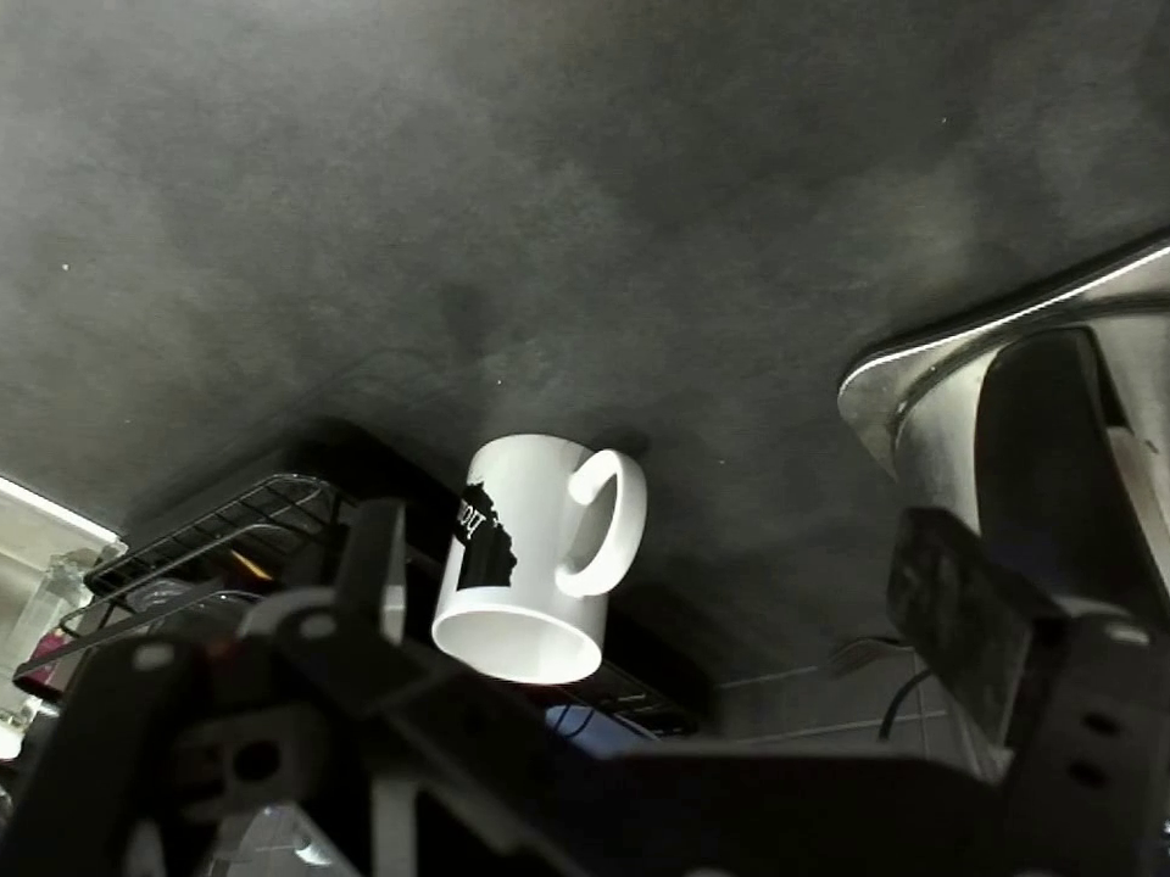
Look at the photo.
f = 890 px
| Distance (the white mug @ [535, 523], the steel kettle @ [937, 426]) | 0.187 meters. |
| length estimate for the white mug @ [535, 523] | 0.133 meters. |
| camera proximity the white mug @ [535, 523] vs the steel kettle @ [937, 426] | The steel kettle. |
